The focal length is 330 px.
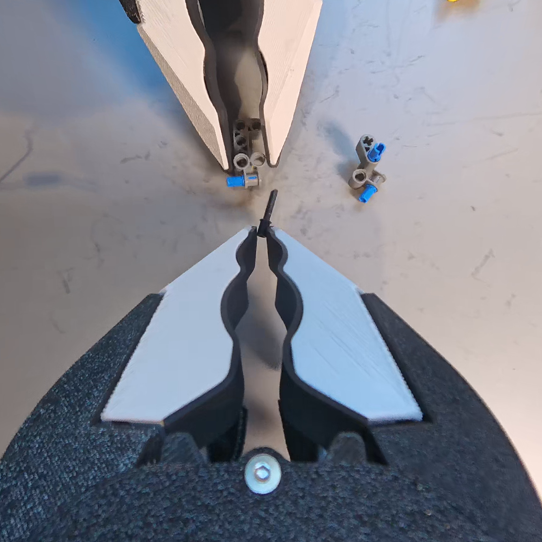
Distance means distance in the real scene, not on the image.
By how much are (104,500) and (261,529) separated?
0.02m

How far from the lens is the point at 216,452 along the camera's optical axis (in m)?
0.15

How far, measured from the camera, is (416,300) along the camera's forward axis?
16.1 cm

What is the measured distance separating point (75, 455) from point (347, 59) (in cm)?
20.7

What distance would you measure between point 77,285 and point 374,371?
0.477ft

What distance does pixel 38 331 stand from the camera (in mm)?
155

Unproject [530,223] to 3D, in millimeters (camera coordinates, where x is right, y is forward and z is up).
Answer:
(133, 168, 24)

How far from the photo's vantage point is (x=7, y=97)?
0.558 ft

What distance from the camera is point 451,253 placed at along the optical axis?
165 millimetres

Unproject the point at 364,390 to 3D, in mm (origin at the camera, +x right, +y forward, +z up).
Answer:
(20, 70, -25)

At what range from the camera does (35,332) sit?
155 mm

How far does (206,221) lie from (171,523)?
0.438 feet

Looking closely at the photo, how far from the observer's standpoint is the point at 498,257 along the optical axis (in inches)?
6.50

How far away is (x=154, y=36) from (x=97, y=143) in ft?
0.23

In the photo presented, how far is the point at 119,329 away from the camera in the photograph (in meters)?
0.08

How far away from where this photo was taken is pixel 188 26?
119 mm

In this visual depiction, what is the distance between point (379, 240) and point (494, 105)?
0.329ft

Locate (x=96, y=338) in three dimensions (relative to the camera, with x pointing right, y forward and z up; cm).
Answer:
(-8.3, 15.5, -3.2)
